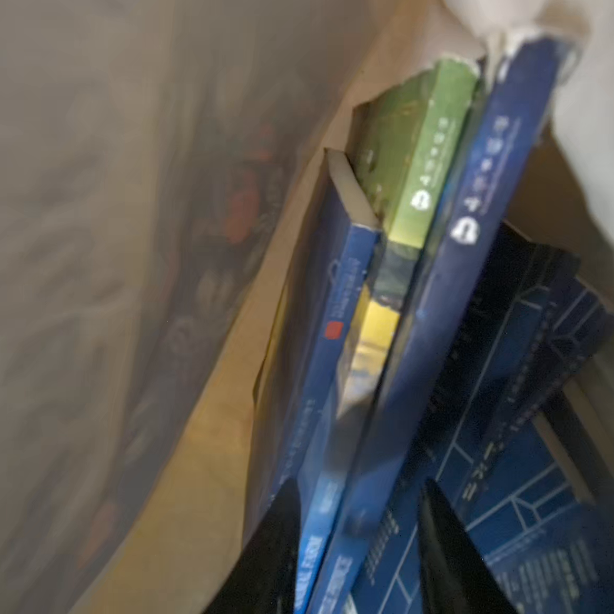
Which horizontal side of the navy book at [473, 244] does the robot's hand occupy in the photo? left
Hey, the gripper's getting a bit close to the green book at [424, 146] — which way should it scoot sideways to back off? left
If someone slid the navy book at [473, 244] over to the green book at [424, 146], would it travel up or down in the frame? up
